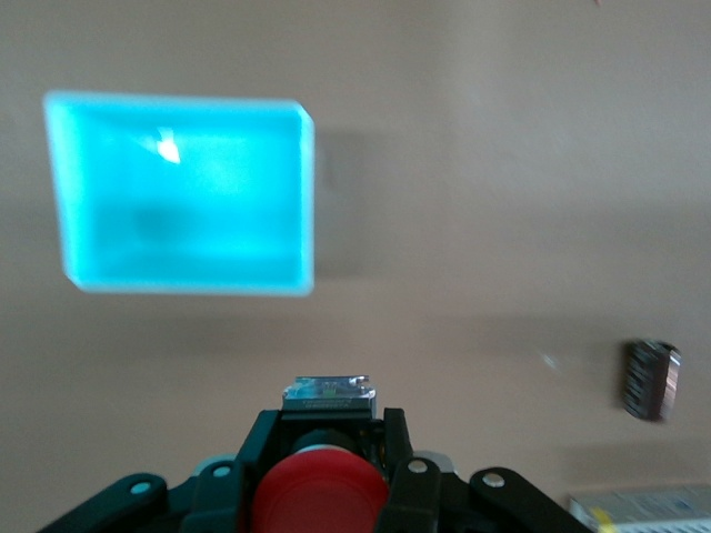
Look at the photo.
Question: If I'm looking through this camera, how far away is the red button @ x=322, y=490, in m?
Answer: 0.107 meters.

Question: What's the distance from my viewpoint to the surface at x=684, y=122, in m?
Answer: 0.318 meters.

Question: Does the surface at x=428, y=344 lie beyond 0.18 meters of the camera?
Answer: Yes.

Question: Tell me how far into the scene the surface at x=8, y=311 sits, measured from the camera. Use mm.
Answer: 328 millimeters.

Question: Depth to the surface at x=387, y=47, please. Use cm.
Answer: 29.9 centimeters.

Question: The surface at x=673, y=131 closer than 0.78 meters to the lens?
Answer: Yes.

